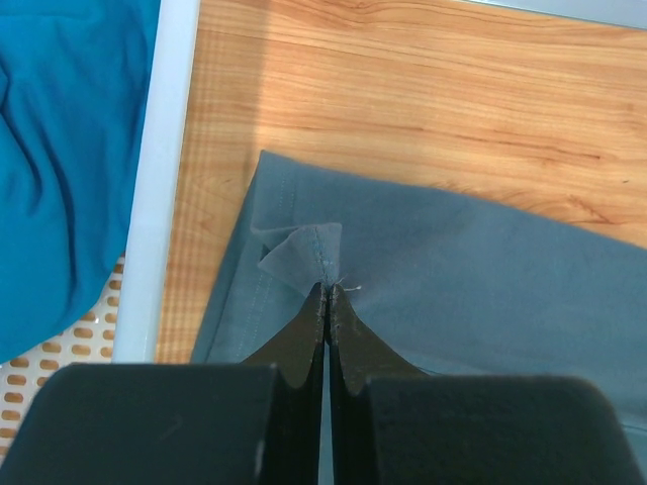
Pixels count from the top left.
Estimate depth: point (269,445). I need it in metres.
Roughly 0.035 metres
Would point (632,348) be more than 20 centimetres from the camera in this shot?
Yes
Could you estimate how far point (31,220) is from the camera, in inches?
Roughly 7.3 inches
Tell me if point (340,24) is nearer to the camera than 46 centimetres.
Yes
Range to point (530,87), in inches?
Roughly 10.4 inches
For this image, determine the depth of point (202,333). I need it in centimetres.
Roughly 23.4 centimetres
